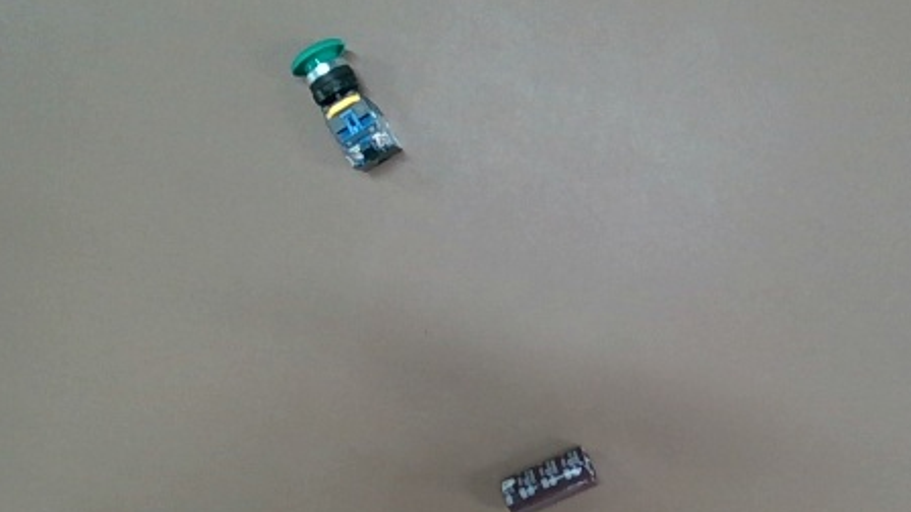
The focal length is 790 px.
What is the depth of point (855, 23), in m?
0.51
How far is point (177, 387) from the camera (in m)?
0.56
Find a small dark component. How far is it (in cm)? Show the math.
Position in the image: (564, 476)
Edges: (504, 501), (592, 463)
Size in the image = √((592 - 504)² + (501 - 463)²) = 96 px
Actual size ≈ 6.5 cm
Distance = focal length · actual size / size in the image = 790 · 6.5 / 96 = 53.5 cm
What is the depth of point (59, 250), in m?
0.54
